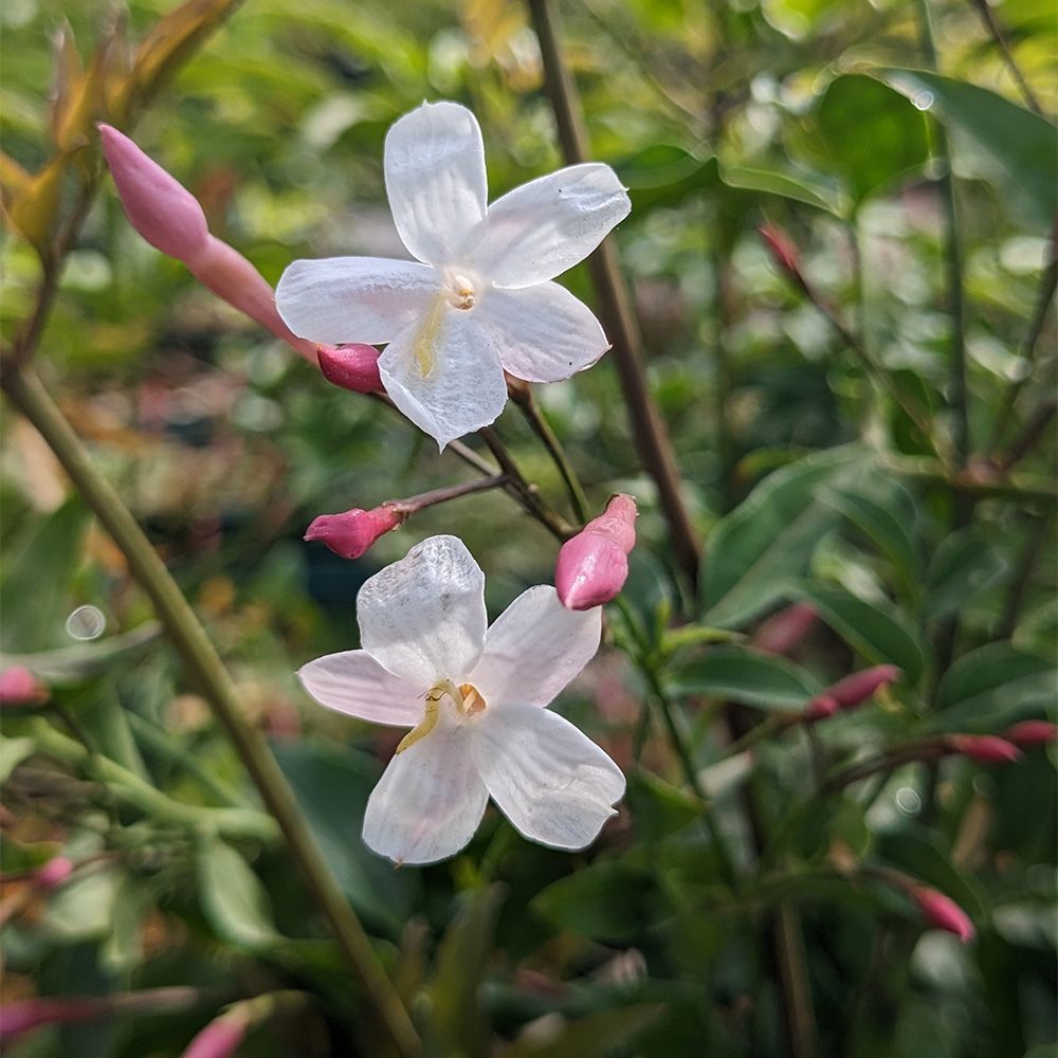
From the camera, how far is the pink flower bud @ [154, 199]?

Around 11.0cm

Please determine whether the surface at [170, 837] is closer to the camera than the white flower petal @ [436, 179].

Nope

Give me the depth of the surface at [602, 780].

Around 9.9cm

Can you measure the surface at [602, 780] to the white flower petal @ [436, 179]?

Around 4.1cm

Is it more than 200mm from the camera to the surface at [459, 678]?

Nope

